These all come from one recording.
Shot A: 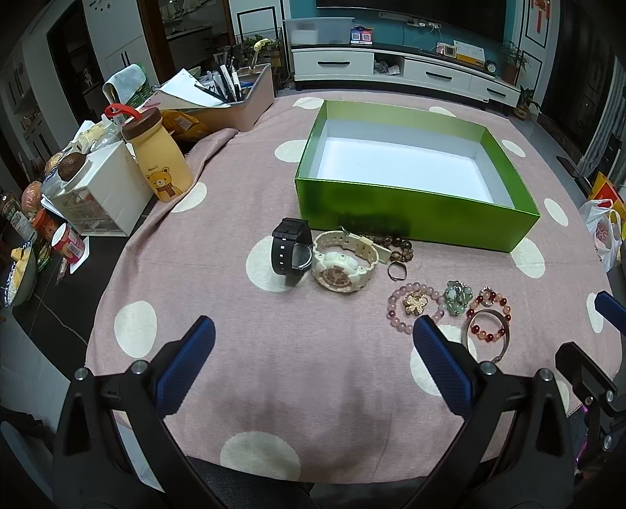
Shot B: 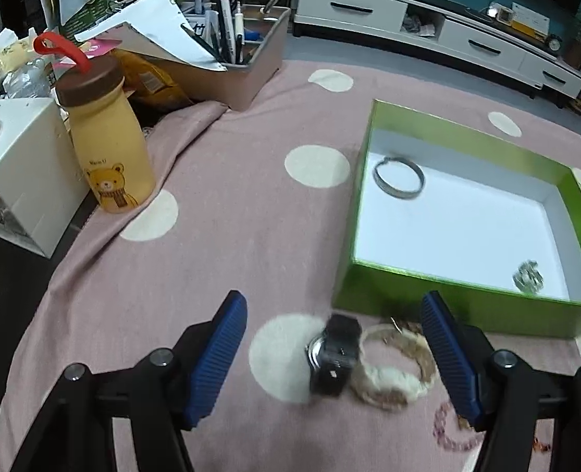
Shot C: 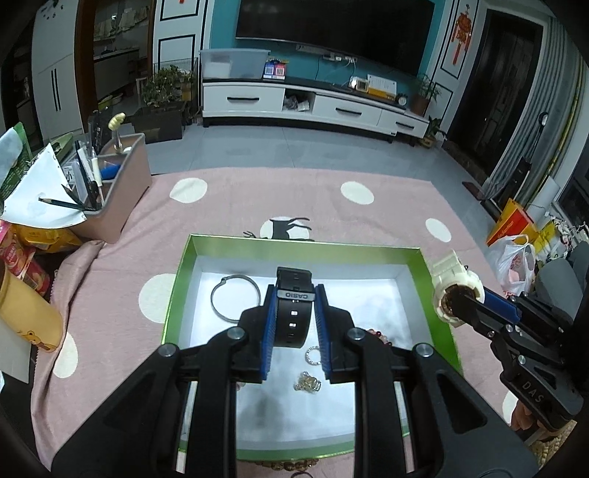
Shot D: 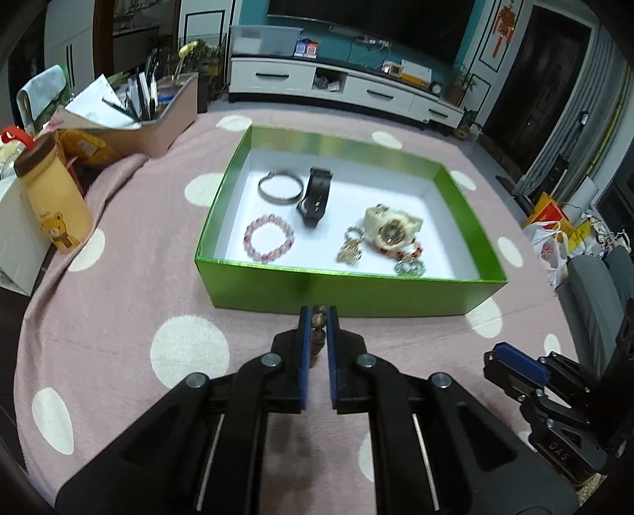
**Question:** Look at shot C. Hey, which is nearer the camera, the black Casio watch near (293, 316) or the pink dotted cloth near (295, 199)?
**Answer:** the black Casio watch

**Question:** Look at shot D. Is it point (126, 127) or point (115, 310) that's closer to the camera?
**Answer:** point (115, 310)

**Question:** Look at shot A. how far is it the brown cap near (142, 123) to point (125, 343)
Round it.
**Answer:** 0.27 m

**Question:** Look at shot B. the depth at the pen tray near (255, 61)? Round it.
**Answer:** 0.36 m

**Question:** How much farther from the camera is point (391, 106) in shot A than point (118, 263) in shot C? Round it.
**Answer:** 0.06 m

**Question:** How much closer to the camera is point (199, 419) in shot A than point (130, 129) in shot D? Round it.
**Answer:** 0.08 m

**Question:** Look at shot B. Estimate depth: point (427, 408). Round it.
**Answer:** 0.20 m

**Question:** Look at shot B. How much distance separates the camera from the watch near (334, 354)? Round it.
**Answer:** 0.17 m

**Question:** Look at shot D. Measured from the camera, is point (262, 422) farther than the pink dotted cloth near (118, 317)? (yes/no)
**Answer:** no

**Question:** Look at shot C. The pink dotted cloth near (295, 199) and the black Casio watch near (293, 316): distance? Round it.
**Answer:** 0.30 m

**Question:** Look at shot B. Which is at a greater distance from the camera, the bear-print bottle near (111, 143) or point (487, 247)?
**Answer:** point (487, 247)

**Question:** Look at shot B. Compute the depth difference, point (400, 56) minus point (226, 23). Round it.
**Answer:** 1.25 m

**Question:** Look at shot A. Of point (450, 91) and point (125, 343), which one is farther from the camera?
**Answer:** point (450, 91)

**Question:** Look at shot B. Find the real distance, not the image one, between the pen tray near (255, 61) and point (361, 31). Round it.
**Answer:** 1.54 m

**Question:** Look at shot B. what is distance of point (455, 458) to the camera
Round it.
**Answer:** 0.18 m

